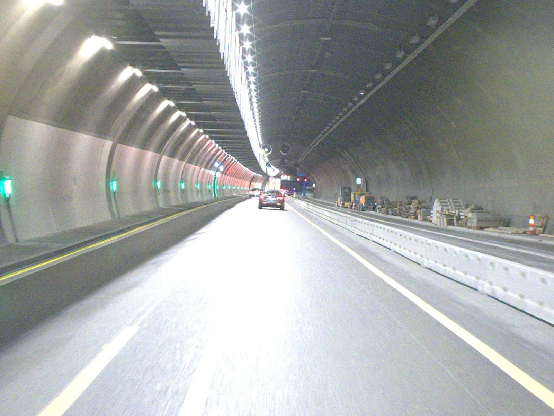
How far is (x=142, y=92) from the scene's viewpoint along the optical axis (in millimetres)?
42683

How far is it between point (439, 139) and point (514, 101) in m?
24.7

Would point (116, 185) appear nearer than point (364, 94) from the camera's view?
Yes

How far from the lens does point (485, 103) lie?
50.9m

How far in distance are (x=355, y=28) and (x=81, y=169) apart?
1620cm

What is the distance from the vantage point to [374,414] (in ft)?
26.0

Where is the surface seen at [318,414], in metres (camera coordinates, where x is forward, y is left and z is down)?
(7.97, -0.28, 1.37)

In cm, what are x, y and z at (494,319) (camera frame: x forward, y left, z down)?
(1358, -249, 127)

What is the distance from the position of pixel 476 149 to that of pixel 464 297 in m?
45.9

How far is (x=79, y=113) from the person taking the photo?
3468 cm

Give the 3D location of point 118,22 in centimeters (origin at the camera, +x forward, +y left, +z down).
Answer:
(3039, 405, -472)

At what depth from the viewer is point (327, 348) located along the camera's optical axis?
36.3 feet

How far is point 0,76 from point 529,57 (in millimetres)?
20205

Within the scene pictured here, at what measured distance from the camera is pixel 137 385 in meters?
9.12

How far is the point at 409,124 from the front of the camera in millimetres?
76814

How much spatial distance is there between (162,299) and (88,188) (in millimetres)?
23865

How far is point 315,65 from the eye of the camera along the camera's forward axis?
6505 centimetres

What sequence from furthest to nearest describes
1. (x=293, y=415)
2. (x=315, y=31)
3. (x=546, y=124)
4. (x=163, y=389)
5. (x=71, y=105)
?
(x=315, y=31), (x=546, y=124), (x=71, y=105), (x=163, y=389), (x=293, y=415)

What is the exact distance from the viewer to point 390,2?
41.3 meters

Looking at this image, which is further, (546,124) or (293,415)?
(546,124)

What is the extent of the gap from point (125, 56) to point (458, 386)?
27.0 m

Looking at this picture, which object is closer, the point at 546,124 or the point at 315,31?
the point at 546,124

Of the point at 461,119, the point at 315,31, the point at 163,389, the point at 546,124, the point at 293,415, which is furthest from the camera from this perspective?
the point at 461,119
